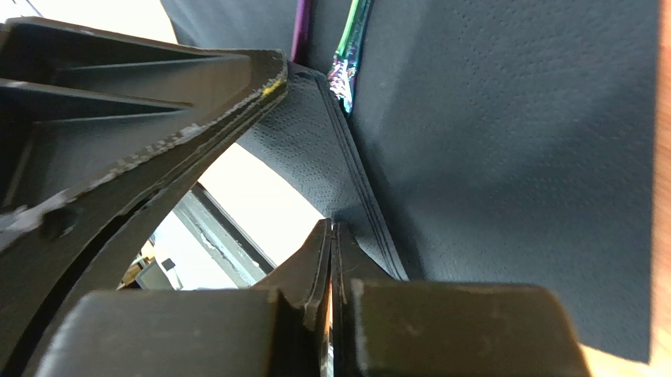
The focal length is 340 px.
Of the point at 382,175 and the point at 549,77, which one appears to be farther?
the point at 382,175

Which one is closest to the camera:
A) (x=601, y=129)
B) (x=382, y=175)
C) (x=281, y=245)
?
(x=601, y=129)

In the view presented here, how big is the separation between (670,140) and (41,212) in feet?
0.446

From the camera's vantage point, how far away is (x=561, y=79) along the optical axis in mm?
76

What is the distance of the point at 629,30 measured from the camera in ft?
0.212

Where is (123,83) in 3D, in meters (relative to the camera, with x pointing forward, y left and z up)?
(0.109, 0.068, 0.034)

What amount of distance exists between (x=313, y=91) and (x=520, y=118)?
0.235 ft

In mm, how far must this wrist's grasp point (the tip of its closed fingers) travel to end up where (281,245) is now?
120

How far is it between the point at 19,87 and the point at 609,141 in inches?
5.87

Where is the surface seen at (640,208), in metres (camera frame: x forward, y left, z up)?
(0.078, -0.072, -0.005)

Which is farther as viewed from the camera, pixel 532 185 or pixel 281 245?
pixel 281 245

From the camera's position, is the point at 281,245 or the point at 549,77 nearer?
the point at 549,77

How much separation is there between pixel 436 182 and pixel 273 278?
0.066 metres

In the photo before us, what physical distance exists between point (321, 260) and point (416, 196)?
0.165 feet

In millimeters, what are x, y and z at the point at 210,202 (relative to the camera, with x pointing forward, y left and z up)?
(358, 128, -16)

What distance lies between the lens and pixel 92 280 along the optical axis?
0.311 feet

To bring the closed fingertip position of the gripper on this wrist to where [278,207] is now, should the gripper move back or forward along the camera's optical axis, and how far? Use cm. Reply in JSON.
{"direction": "forward", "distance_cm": 7.6}

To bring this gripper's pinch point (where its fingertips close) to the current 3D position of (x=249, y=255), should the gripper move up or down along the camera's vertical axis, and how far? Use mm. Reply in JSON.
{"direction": "down", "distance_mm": 51}

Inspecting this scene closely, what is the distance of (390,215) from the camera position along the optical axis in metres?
0.146

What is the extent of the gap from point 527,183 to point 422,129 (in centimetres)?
3.5

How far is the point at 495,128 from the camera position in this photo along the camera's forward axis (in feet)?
0.306

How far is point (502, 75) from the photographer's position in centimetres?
8.5

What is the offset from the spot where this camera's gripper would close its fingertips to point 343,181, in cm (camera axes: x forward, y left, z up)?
(-1.0, -0.6, 1.9)

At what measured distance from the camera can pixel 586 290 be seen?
9.9cm

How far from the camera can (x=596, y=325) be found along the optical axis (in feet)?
0.336

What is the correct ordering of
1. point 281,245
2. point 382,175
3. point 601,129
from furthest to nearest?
point 281,245
point 382,175
point 601,129

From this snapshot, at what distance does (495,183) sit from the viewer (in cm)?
10.2
